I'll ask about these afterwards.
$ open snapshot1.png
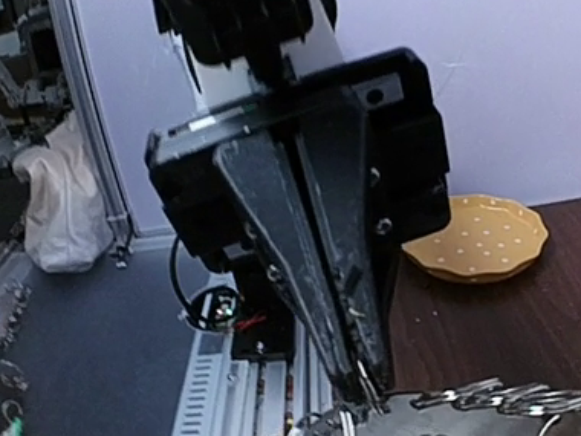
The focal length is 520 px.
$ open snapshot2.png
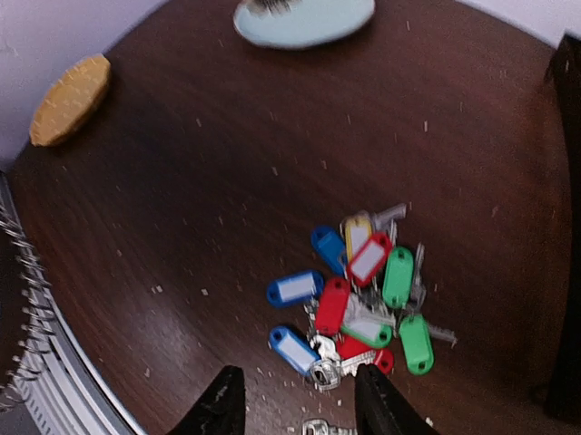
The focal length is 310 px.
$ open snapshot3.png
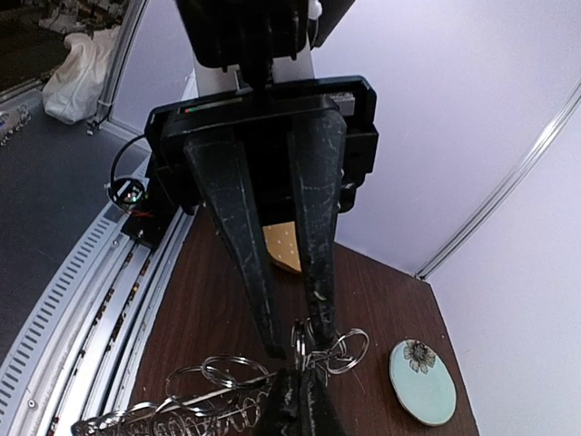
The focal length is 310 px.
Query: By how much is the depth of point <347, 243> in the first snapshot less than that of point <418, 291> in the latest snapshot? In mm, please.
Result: 673
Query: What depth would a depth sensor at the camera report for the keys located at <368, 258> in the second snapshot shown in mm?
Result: 241
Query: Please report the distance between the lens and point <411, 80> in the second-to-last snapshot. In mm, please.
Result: 309
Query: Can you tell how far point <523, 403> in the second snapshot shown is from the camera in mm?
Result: 177
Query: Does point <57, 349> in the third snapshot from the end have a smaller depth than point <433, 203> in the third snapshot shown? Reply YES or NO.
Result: YES
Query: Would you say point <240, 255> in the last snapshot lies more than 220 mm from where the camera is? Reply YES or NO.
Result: NO
